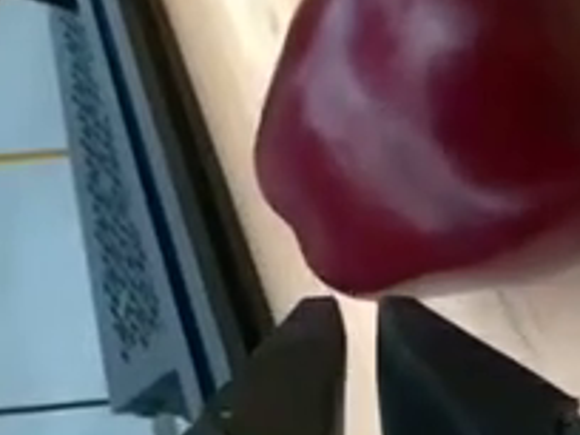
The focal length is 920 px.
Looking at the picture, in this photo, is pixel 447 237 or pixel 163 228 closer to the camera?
pixel 447 237

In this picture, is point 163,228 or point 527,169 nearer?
point 527,169

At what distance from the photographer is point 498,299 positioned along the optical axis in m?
0.191

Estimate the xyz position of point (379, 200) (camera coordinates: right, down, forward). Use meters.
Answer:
(0.014, -0.003, 0.141)

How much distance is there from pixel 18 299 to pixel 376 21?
2.258m

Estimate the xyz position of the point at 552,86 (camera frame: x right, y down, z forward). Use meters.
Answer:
(0.036, -0.018, 0.127)

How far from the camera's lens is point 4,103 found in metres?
2.505

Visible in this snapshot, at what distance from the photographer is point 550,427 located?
0.228 ft

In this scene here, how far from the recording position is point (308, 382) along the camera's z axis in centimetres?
7.7

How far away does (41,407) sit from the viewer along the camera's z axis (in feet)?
6.561

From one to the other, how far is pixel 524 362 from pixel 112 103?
155 millimetres

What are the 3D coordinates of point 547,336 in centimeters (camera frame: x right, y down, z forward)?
(5.0, 2.3, 18.1)

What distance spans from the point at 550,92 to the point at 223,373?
0.410ft

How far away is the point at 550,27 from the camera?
12.7 centimetres

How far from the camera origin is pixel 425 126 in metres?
0.132

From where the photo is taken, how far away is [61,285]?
2122mm

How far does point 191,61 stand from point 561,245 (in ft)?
0.572

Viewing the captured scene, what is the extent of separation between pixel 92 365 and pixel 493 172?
1.925 m

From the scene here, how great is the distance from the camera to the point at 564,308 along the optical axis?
18.0 centimetres

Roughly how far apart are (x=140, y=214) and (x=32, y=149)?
7.128 feet
